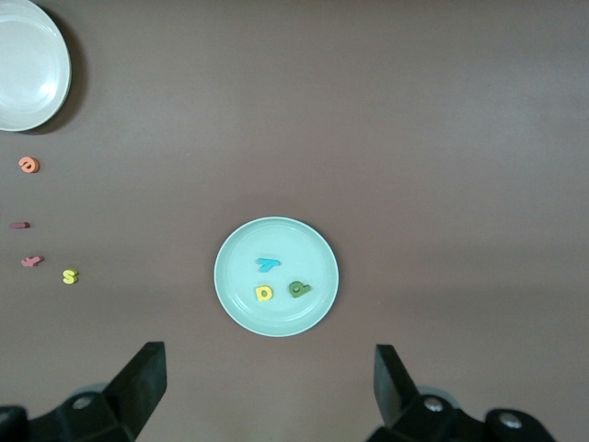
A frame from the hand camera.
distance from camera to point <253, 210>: 57.7 centimeters
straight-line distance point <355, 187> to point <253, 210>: 16.7 centimeters
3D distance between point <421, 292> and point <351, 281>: 11.6 centimeters
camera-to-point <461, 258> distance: 57.0 centimeters
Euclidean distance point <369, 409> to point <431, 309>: 20.9 centimeters
